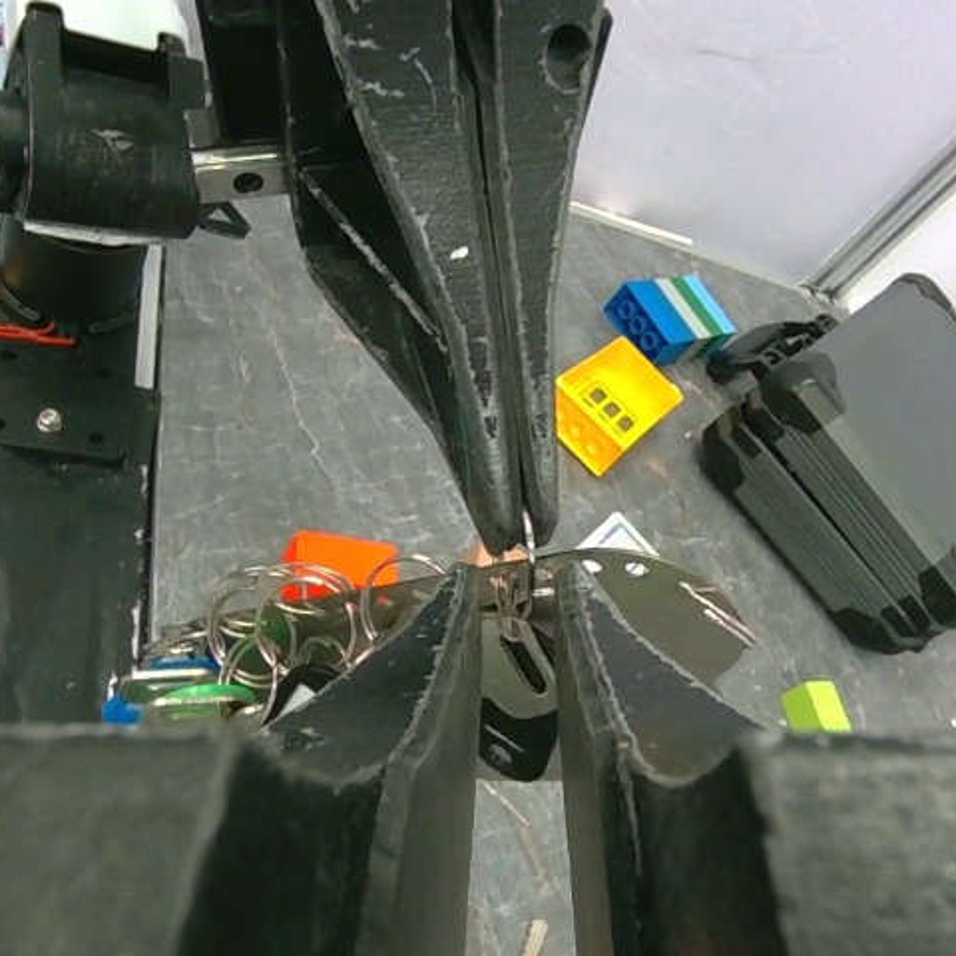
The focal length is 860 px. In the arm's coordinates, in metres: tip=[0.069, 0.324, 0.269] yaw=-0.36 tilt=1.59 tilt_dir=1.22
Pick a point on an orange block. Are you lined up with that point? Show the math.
Orange block: pixel (341, 552)
Where the gripper would land if lowered vertically: (189, 909)
Offset right in the picture ≈ 0.028 m
Offset up in the picture ≈ 0.156 m
Picture right, in the arm's axes = (cos(yaw), sin(yaw)) = (cos(-0.36), sin(-0.36)) = (0.936, -0.352)
Picture up, in the arm's axes = (-sin(yaw), cos(yaw)) = (0.352, 0.936)
Move = offset right × picture right + offset up × picture up = 0.028 × (0.936, -0.352) + 0.156 × (0.352, 0.936) = (0.081, 0.136) m
Target = tip + move = (0.069, 0.324) + (0.081, 0.136) = (0.150, 0.460) m
Distance to move = √(0.081² + 0.136²) = 0.158 m
Lined up (within 0.02 m)? 0.158 ≥ 0.02, so no
